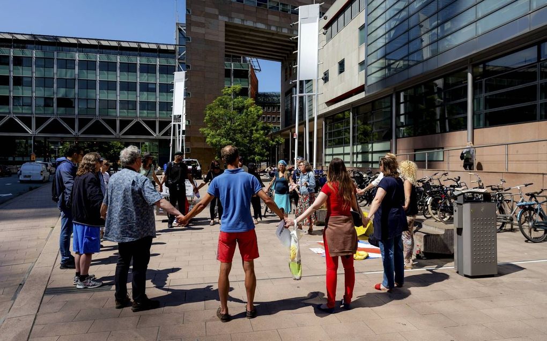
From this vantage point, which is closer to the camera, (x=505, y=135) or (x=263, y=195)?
(x=263, y=195)

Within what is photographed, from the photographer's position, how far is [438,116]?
17.2 metres

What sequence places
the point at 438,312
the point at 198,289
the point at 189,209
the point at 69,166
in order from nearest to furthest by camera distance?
the point at 438,312 → the point at 198,289 → the point at 69,166 → the point at 189,209

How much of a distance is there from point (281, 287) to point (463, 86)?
1431cm

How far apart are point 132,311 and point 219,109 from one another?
29153mm

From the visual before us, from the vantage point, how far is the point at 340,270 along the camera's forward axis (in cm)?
576

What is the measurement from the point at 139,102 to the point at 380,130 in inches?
1863

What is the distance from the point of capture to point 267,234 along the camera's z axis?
8.77 meters

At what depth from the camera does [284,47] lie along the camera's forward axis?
1838 inches

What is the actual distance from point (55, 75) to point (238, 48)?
1180 inches

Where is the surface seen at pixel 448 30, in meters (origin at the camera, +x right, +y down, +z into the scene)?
(7.27, -5.86, 15.62)

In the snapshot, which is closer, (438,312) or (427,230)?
(438,312)

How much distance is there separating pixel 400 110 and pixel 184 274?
17.5 m

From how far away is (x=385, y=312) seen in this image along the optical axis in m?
4.09

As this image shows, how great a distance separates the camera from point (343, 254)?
13.3 feet

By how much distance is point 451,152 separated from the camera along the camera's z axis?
50.0ft

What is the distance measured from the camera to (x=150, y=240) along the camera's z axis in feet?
13.9

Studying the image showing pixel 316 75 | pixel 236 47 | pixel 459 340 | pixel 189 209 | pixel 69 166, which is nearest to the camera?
pixel 459 340

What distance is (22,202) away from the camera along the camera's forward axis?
52.4 ft

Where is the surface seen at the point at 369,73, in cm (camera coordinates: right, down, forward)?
(569, -580, 2227)

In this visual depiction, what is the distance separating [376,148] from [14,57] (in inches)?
2310

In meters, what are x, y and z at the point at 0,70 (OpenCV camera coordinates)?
(-40.80, -15.00, 56.06)

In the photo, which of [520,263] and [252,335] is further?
[520,263]
